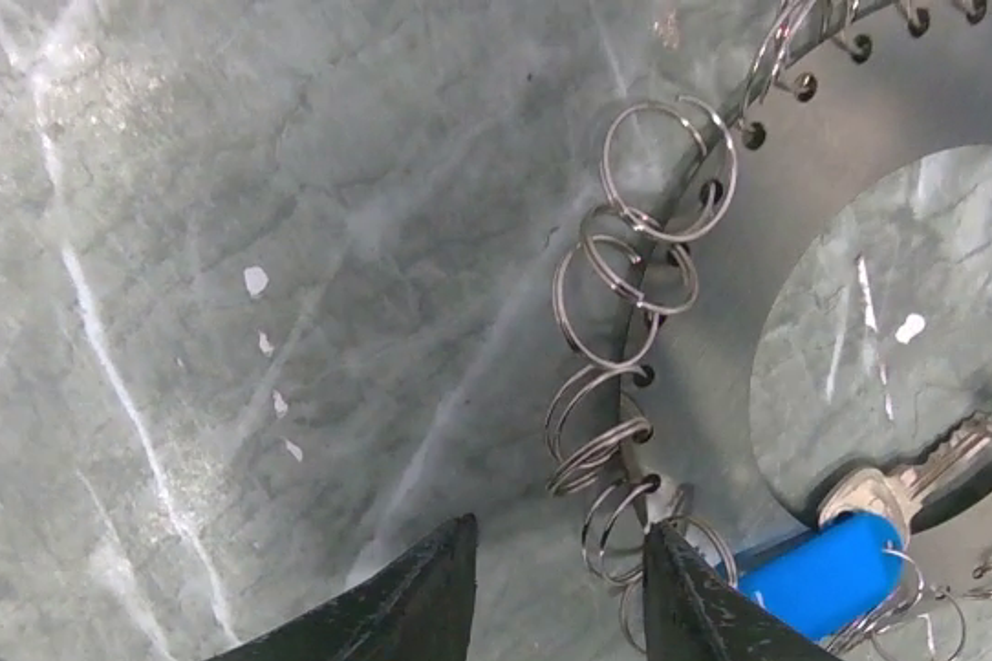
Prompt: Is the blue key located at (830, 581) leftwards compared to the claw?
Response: Nope

